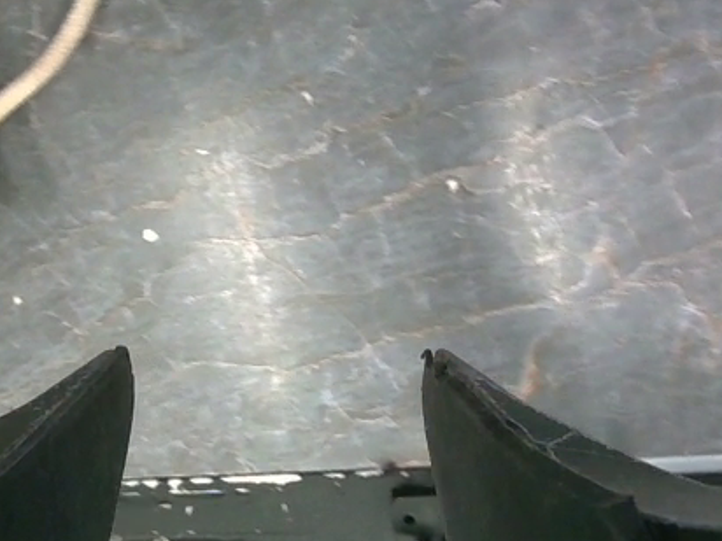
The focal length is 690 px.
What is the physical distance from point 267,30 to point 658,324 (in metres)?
0.228

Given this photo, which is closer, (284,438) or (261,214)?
(261,214)

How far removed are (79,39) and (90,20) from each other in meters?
0.011

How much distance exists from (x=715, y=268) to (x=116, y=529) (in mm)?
370

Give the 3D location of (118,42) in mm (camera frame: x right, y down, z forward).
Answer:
(-118, -111, 326)

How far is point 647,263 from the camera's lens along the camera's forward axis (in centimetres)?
32.8

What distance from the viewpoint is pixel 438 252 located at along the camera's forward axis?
339 millimetres

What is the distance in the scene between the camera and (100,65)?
0.330 metres

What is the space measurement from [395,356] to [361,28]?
161 millimetres

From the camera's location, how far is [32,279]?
1.223ft

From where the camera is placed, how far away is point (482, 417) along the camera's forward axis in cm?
10.7

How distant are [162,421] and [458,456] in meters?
0.306

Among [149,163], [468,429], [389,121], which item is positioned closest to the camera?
[468,429]

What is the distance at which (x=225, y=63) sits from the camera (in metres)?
0.323

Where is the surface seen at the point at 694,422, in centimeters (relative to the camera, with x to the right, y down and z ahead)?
(16.1, 7.5, 34.9)

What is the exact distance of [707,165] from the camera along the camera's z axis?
31.2cm

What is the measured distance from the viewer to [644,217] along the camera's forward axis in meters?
0.322

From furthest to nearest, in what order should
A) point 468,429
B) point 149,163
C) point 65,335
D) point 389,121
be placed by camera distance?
point 65,335
point 149,163
point 389,121
point 468,429

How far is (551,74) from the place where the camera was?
1.010ft

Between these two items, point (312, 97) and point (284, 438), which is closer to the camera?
point (312, 97)

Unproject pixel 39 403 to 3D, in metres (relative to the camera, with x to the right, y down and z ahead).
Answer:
(-0.052, 0.021, 0.104)

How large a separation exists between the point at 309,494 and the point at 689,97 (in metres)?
0.276

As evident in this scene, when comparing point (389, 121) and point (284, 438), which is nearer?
point (389, 121)
